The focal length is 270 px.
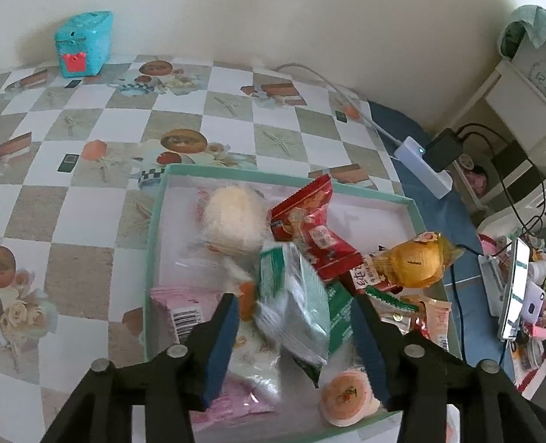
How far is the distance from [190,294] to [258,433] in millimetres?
118

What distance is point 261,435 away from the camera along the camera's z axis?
155 millimetres

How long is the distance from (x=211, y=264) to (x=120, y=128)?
0.642 feet

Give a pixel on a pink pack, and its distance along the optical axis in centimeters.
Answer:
[181, 312], 15.7 centimeters

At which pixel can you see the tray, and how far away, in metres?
(155,233), 0.196 metres

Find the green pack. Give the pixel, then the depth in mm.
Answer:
[295, 303], 152 mm

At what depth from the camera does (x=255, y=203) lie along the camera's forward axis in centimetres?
21.7

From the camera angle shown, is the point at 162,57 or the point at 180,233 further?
the point at 162,57

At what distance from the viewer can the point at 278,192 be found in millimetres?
271

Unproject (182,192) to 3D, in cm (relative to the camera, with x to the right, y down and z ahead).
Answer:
(-8.4, -2.7, 23.8)

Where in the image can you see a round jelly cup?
(345,397)

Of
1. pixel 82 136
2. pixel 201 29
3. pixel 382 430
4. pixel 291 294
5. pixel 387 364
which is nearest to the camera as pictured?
pixel 387 364

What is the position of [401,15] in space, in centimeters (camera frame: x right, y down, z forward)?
(21.7, -37.2, 33.0)

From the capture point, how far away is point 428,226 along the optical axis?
0.344 meters

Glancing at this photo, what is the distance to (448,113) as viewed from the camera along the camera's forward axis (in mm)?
518

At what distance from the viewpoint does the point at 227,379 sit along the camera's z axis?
0.468 ft

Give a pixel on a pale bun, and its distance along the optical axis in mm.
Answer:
(231, 220), 199 mm

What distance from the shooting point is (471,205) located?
454 mm

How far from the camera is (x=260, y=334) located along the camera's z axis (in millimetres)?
155

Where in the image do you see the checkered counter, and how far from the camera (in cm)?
[76,176], 21.5 cm

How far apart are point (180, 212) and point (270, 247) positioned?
9.8 centimetres

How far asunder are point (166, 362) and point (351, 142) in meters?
0.381

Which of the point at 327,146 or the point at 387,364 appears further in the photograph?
the point at 327,146
